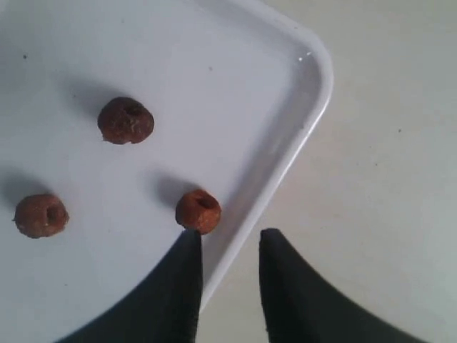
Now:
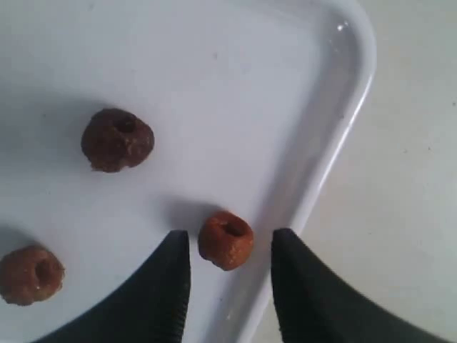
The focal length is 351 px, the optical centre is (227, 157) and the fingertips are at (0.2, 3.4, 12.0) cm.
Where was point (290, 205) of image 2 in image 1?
[254, 191]
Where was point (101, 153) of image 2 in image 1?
[111, 128]
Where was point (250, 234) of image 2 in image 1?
[218, 209]
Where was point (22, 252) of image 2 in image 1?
[39, 196]
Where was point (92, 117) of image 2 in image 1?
[109, 101]
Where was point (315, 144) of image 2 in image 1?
[279, 146]
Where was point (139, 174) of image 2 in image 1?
[139, 150]
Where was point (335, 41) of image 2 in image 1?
[301, 67]
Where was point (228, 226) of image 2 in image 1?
[201, 200]
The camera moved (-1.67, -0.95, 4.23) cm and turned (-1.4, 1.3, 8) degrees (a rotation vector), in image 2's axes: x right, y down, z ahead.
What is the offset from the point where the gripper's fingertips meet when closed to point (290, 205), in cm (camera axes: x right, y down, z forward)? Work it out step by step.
In image 1: (254, 191)
Lens distortion: small
With the camera's turn undone = (254, 191) rotated by (1.4, -1.3, -8) degrees = (250, 179)
Disparity in x = 250 - 290 = -40 px
Pixels from centre = 250 - 227 = 23 px
Depth = (focal length · move right - pixels from centre · move ahead) / disparity = (351 · (-1.67) - 23 · 4.23) / (-40) = (-586.17 - 97.29) / (-40) = -683.46 / (-40) = 17.1 cm
Right of the camera = (x - centre x) · depth / focal length = (290 - 227) · 17.1 / 351 = 3.1 cm
Down from the camera = (y - centre y) · depth / focal length = (205 - 157) · 17.1 / 351 = 2.3 cm
From the fingertips = (right, down, depth) - fingertips = (3.1, 2.3, 17.1) - (0.2, 3.4, 12.0) = (2.9, -1.1, 5.1) cm
Is that point where the fingertips would close? no
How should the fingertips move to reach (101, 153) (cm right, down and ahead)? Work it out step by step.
In image 1: (111, 128)
Lens distortion: small
With the camera's turn undone = (111, 128) rotated by (1.4, -1.3, -8) degrees = (98, 136)
Disparity in y = 136 - 153 = -17 px
Pixels from centre = 136 - 157 = -21 px
Depth = (focal length · move down - pixels from centre · move ahead) / disparity = (351 · (-0.95) - (-21) · 4.23) / (-17) = (-333.45 - (-88.83)) / (-17) = -244.62 / (-17) = 14.4 cm
Right of the camera = (x - centre x) · depth / focal length = (101 - 227) · 14.4 / 351 = -5.2 cm
Down from the camera = (y - centre y) · depth / focal length = (153 - 157) · 14.4 / 351 = -0.2 cm
From the fingertips = (right, down, depth) - fingertips = (-5.2, -0.2, 14.4) - (0.2, 3.4, 12.0) = (-5.4, -3.6, 2.4) cm
Is that point where the fingertips would close? no
